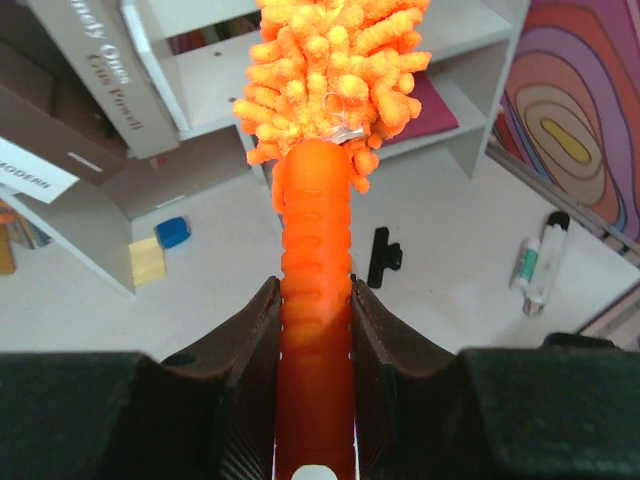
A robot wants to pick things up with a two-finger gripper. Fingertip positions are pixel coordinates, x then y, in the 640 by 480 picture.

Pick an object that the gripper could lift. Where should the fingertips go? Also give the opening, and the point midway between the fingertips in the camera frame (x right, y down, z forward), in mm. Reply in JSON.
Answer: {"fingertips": [[513, 250], [566, 268]], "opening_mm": 69, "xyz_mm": [299, 26, 532]}

